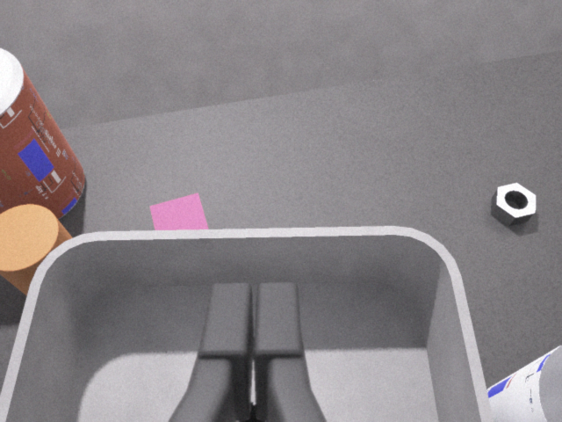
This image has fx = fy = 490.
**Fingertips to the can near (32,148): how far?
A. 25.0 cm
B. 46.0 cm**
A

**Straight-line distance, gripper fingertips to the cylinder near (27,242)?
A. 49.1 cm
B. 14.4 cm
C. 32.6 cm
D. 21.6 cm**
D

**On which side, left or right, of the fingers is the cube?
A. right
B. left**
B

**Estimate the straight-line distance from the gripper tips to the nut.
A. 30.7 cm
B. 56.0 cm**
A

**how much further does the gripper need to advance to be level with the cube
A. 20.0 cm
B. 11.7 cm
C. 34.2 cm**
A

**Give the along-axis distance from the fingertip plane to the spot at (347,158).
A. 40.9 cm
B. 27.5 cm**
B

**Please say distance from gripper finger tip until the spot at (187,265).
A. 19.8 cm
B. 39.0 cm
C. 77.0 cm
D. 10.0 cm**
A

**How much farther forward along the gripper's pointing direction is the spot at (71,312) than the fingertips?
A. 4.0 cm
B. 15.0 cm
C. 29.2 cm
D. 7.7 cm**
B

